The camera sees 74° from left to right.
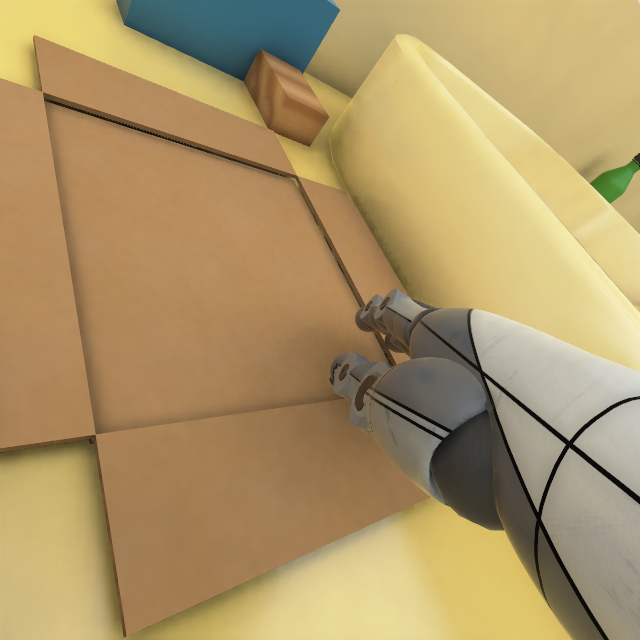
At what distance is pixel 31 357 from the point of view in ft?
0.48

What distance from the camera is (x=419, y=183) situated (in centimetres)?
34.8

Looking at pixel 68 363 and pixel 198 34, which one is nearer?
pixel 68 363

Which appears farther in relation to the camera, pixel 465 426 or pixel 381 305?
pixel 381 305

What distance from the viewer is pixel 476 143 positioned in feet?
1.02

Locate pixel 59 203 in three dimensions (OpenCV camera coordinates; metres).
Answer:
(-0.119, -0.053, 0.194)

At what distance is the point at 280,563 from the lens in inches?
6.10

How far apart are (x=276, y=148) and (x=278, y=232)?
109mm

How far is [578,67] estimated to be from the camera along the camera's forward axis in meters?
0.77

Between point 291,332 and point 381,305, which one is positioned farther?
point 291,332

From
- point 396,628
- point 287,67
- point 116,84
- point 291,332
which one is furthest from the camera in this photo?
point 287,67

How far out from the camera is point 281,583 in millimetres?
159

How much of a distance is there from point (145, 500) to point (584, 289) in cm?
25.9

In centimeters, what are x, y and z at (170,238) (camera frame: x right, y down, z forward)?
(-8.1, -4.4, 23.0)

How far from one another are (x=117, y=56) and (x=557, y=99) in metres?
0.82

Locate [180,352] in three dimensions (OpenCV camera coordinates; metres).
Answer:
(-0.062, 0.015, 0.190)

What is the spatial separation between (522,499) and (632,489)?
0.052ft

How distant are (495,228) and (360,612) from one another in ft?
0.81

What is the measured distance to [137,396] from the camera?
6.55 inches

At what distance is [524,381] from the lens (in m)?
0.08

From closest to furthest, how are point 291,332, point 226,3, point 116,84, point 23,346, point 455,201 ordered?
point 23,346
point 291,332
point 116,84
point 455,201
point 226,3

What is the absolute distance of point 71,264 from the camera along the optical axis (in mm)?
184

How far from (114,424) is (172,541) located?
0.05m
